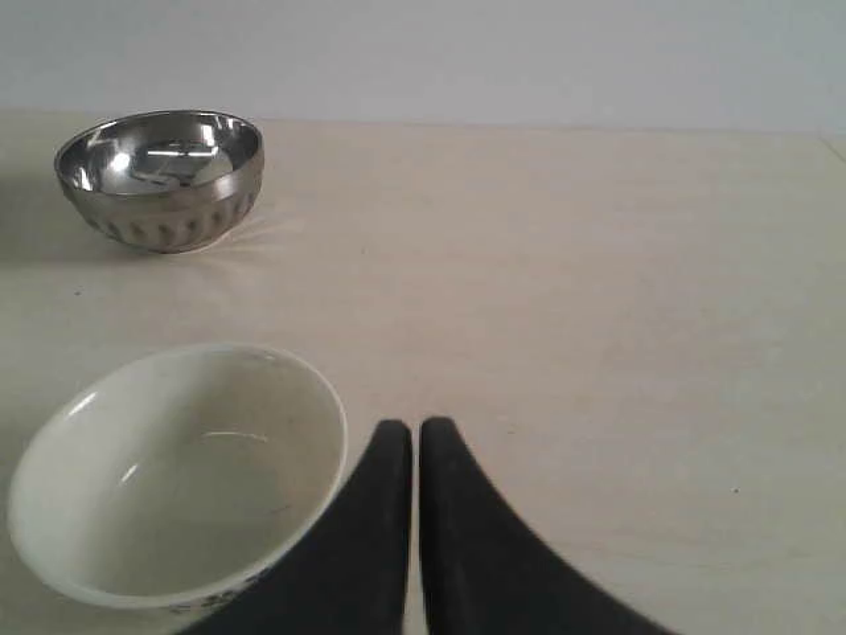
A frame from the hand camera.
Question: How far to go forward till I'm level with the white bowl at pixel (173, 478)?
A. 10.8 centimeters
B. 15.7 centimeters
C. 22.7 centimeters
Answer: B

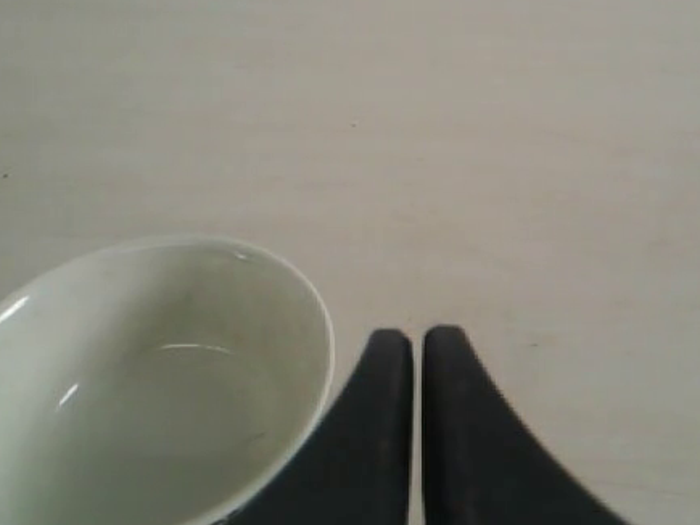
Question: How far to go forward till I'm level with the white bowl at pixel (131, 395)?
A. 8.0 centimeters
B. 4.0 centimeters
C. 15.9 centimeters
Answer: C

